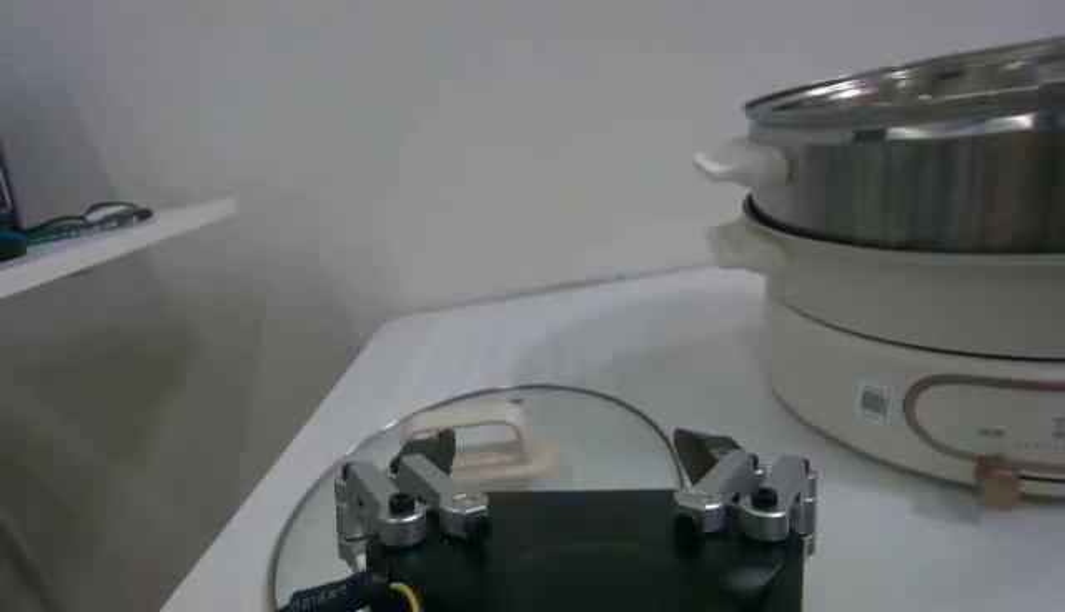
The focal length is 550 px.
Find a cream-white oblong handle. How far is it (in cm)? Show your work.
Pixel: (744, 162)
Edge pixels: (694, 162), (786, 162)
Apparent size = 786 − 694 = 92 px
True size ≈ 6.0 cm
Depth = focal length × true size / apparent size = 550 × 6.0 / 92 = 35.9 cm
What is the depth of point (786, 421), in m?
0.404
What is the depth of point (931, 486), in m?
0.321
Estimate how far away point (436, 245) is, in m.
0.737
